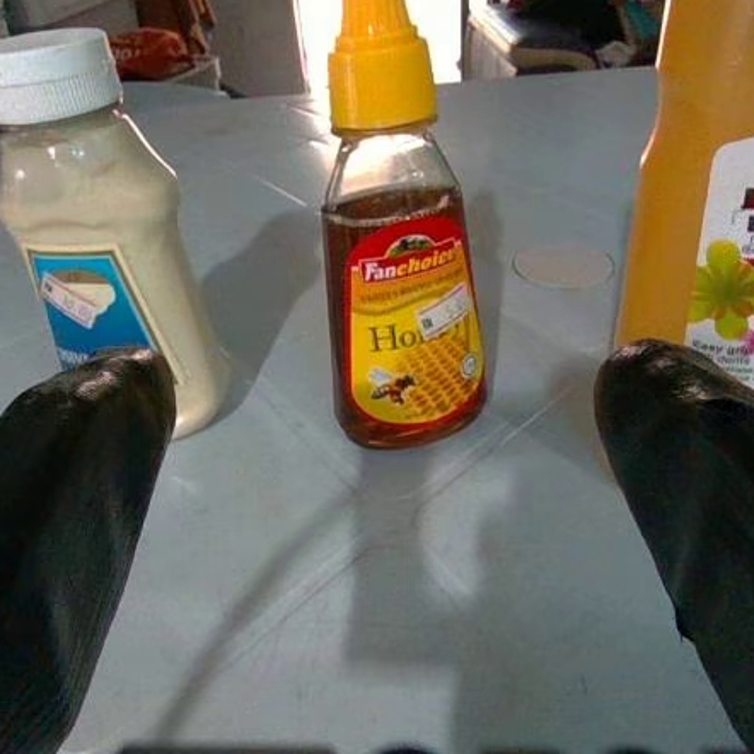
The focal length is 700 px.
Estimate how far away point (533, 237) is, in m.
0.381
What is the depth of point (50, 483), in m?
0.067
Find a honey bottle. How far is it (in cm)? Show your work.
Pixel: (401, 277)
Edge pixels: (326, 195), (457, 185)
Apparent size = √((457 − 326)² + (195 − 185)²) = 131 px
Real size ≈ 4.1 cm
Depth = focal length × real size ÷ apparent size = 700 × 4.1 ÷ 131 = 21.9 cm
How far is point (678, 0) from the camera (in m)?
0.153
